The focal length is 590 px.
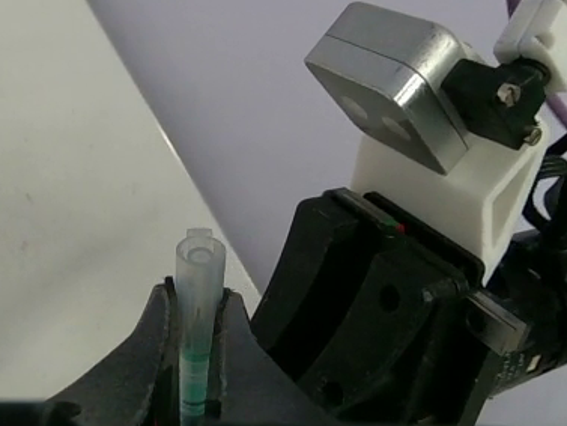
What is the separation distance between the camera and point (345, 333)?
170 millimetres

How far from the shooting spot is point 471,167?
0.169 meters

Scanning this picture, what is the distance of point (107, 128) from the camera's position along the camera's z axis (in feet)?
2.048

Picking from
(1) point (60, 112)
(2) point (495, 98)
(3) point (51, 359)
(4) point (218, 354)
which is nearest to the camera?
(4) point (218, 354)

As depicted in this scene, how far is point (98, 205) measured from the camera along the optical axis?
55.5 cm

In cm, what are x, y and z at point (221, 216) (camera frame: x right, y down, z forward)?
(-8.6, 0.4, 80.6)

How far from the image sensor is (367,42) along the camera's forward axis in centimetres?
16.2

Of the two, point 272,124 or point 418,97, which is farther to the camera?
point 272,124

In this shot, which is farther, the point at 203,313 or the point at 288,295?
the point at 288,295

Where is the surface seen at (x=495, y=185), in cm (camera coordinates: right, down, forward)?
(5.7, -0.7, 16.4)

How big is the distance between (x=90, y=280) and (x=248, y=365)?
1.437 ft

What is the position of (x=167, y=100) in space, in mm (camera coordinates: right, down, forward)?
(-154, -149, 775)

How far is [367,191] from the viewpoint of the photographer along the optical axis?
0.204 metres

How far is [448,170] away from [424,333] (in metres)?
0.046

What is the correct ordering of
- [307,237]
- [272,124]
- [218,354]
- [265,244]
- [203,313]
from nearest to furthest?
[218,354]
[203,313]
[307,237]
[272,124]
[265,244]

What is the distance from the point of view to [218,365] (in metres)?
0.094

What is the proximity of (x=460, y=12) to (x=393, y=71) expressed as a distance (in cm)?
57.6

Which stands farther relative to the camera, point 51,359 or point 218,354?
point 51,359

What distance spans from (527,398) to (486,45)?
449 mm

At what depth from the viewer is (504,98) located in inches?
5.74

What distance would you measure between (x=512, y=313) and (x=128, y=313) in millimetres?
420

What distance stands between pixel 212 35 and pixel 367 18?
606mm

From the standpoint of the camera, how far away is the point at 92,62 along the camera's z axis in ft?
2.144
